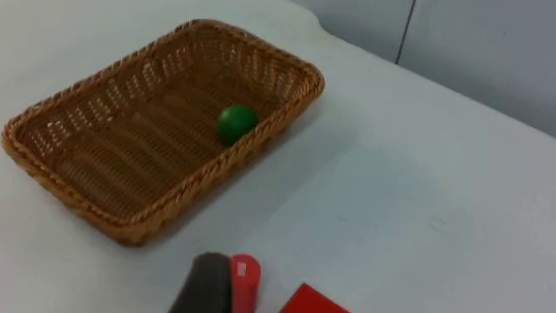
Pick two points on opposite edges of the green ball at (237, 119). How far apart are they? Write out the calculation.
Actual span: about 4.2 cm
Edges: (218, 134), (251, 110)
Apparent span = sqrt((251 - 218)^2 + (134 - 110)^2) = 41 px
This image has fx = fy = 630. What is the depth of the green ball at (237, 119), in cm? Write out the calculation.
Depth = focal length * actual span / apparent span = 630 * 4.2 / 41 = 64.5 cm
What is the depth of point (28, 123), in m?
0.610
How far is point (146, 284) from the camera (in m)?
0.551
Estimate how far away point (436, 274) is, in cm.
56.7
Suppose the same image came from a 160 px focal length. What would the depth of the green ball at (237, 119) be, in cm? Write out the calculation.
Depth = focal length * actual span / apparent span = 160 * 4.2 / 41 = 16.4 cm
